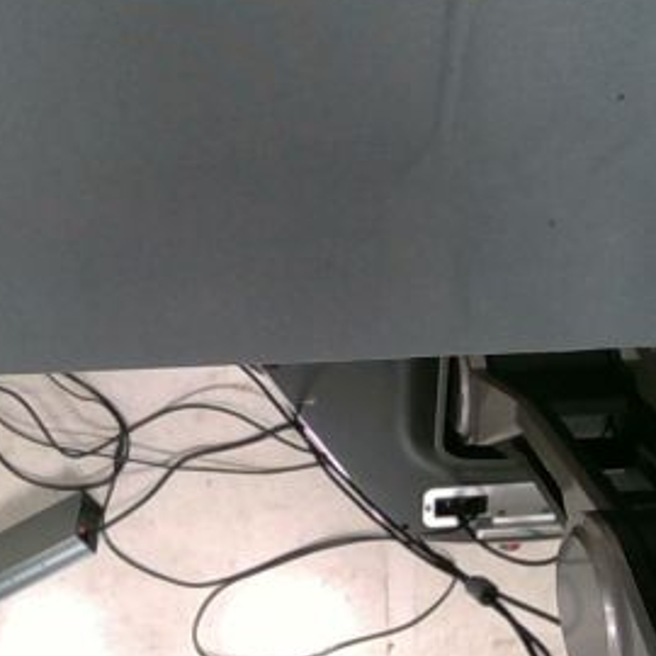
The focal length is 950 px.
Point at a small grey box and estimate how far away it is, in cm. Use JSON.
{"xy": [59, 533], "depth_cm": 136.6}
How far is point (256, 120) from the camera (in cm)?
23.8
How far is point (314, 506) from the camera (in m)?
1.42
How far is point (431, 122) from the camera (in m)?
0.24
